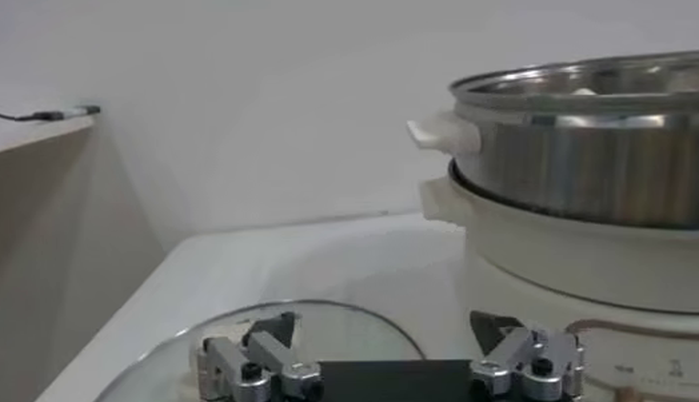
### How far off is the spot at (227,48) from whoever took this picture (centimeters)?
63.2 centimeters

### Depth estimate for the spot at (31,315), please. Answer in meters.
0.781 meters

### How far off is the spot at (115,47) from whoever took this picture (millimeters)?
635 millimeters

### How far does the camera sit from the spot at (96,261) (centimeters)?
74.4 centimeters

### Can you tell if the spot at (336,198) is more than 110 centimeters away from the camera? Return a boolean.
False

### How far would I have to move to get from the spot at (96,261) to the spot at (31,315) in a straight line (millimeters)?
178 millimeters

